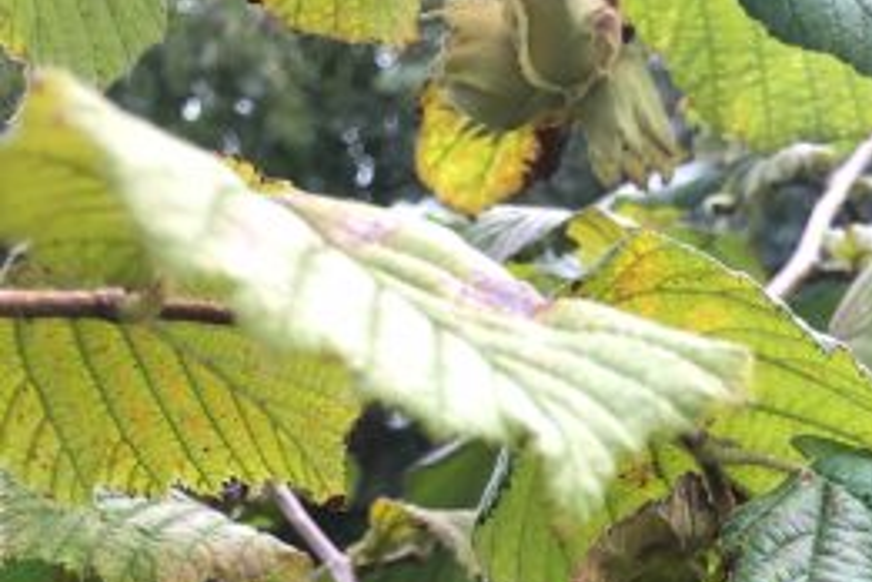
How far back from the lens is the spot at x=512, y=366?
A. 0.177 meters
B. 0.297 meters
B
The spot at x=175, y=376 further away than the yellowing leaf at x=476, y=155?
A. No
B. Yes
A
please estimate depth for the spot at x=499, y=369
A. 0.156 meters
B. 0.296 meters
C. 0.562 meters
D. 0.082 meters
B
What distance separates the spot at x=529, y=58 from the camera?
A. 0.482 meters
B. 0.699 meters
A
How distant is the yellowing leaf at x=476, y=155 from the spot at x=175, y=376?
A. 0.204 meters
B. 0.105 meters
A
